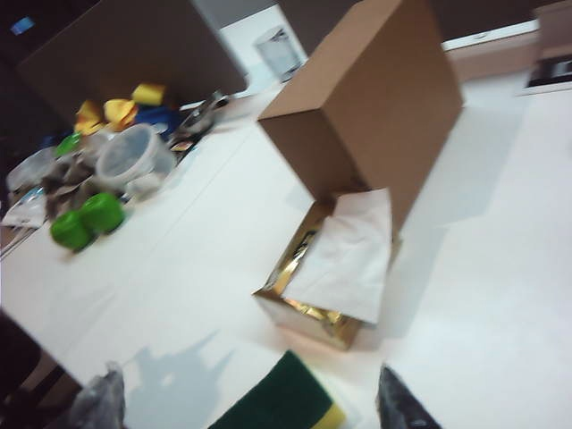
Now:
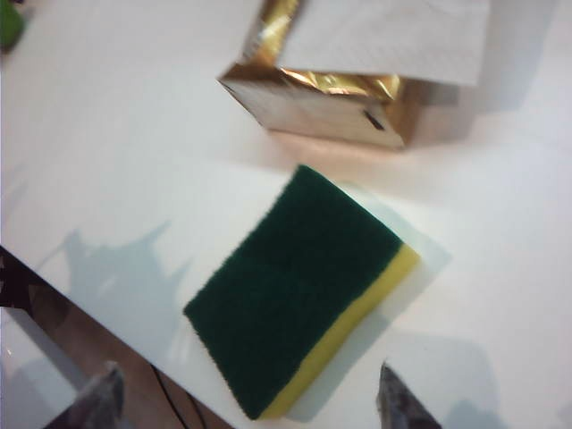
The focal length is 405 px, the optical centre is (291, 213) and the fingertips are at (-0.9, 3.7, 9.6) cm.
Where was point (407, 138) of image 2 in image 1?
[349, 344]
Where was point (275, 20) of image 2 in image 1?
[285, 271]
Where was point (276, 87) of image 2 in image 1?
[280, 305]
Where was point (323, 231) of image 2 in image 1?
[294, 390]
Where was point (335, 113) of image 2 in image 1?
[309, 324]
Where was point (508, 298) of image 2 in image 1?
out of view
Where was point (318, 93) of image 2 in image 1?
[300, 313]
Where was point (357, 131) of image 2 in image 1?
[321, 335]
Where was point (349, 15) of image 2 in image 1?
[320, 278]
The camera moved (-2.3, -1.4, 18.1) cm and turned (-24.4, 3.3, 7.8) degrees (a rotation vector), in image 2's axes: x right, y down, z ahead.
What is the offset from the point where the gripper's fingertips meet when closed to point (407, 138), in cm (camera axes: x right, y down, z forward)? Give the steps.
Same point in image 1: (349, 344)
Lens distortion: small
With the camera's turn undone = (349, 344) rotated by (24.4, -3.3, -7.8) degrees = (328, 160)
Disparity in x = 328 − 407 = -79 px
Pixels from centre = 328 − 291 = 37 px
Depth = (focal length × move right − pixels from centre × move ahead) ÷ disparity = (405 × (-2.3) − 37 × 18.1) ÷ (-79) = (-931.5 − 669.7) ÷ (-79) = -1601.2 ÷ (-79) = 20.3 cm
Right of the camera = (x − centre x) × depth ÷ focal length = (407 − 291) × 20.3 ÷ 405 = 5.8 cm
Down from the camera = (y − centre y) × depth ÷ focal length = (138 − 213) × 20.3 ÷ 405 = -3.8 cm
From the fingertips = (right, down, depth) − fingertips = (5.8, -3.8, 20.3) − (-0.9, 3.7, 9.6) = (6.7, -7.5, 10.7) cm
Between the fingers? no
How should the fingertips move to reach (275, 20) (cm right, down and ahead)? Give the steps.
Same point in image 1: (285, 271)
Lens distortion: small
With the camera's turn undone = (285, 271) rotated by (24.4, -3.3, -7.8) degrees = (257, 97)
Disparity in y = 97 − 20 = 77 px
Pixels from centre = 97 − 213 = -116 px
Depth = (focal length × move down − pixels from centre × move ahead) ÷ disparity = (405 × (-1.4) − (-116) × 18.1) ÷ 77 = (-567 − (-2099.6)) ÷ 77 = 1532.6 ÷ 77 = 19.9 cm
Right of the camera = (x − centre x) × depth ÷ focal length = (275 − 291) × 19.9 ÷ 405 = -0.8 cm
Down from the camera = (y − centre y) × depth ÷ focal length = (20 − 213) × 19.9 ÷ 405 = -9.5 cm
From the fingertips = (right, down, depth) − fingertips = (-0.8, -9.5, 19.9) − (-0.9, 3.7, 9.6) = (0.1, -13.2, 10.3) cm
Between the fingers? no
